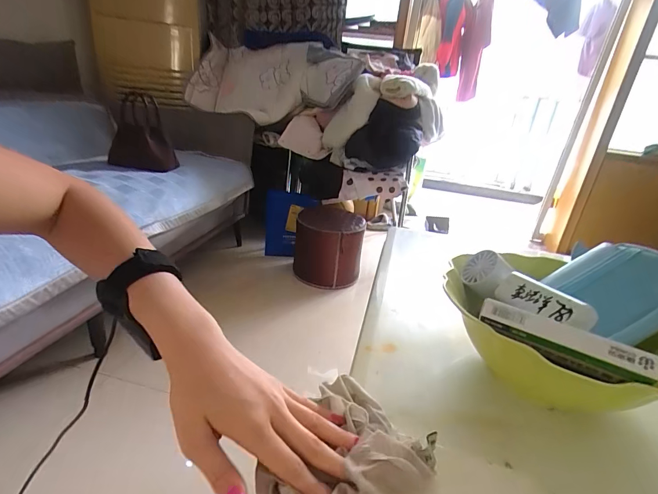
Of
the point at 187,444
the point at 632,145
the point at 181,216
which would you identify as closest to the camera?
the point at 187,444

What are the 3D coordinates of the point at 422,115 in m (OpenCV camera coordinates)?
(0.432, -0.606, 1.633)

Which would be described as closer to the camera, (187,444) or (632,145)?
(187,444)

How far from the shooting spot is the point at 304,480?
0.770 feet

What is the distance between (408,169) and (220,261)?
1009 millimetres

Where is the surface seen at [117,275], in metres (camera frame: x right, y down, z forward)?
(-0.180, 0.024, 0.300)

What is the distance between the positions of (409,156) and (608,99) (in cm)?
137.9

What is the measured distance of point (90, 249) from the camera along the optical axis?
0.32m

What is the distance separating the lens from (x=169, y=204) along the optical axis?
3.584ft

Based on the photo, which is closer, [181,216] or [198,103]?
[181,216]

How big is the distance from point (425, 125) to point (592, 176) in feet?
4.12

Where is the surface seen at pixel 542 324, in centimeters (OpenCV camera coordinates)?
(18.8, 6.8, 31.2)

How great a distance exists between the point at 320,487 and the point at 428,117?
5.438ft

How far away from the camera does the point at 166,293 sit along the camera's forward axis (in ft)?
0.95

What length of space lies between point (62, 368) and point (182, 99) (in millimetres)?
1658

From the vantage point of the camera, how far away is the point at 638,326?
1.202ft

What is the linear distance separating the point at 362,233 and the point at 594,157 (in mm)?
1610

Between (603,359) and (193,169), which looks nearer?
(603,359)

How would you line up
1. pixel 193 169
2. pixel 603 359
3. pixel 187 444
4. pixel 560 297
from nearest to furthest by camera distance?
pixel 187 444
pixel 603 359
pixel 560 297
pixel 193 169

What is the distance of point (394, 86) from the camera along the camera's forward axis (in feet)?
5.16

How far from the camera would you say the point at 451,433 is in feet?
1.13

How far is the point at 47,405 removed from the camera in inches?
32.97

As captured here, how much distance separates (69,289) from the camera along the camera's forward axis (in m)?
0.81
